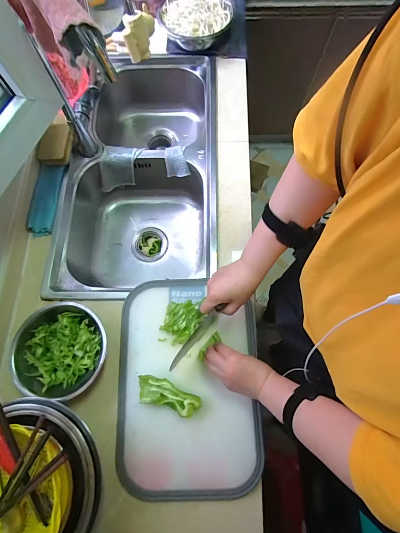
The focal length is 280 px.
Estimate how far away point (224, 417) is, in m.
0.538
